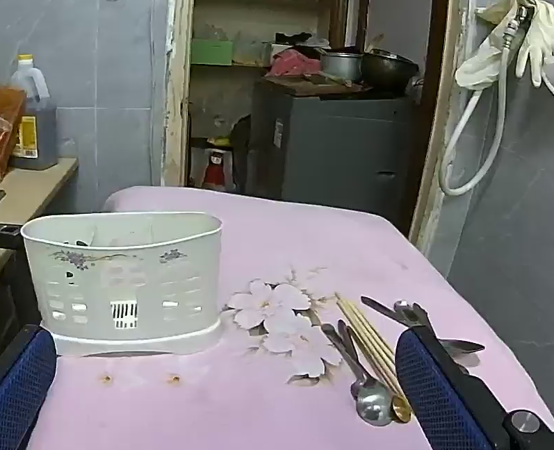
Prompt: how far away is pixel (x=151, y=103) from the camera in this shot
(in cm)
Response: 91

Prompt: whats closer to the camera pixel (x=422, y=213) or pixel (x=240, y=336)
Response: pixel (x=240, y=336)

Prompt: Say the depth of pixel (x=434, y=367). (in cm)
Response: 9

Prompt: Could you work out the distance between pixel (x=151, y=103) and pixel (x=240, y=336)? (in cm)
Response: 66

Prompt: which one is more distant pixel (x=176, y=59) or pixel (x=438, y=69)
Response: pixel (x=438, y=69)

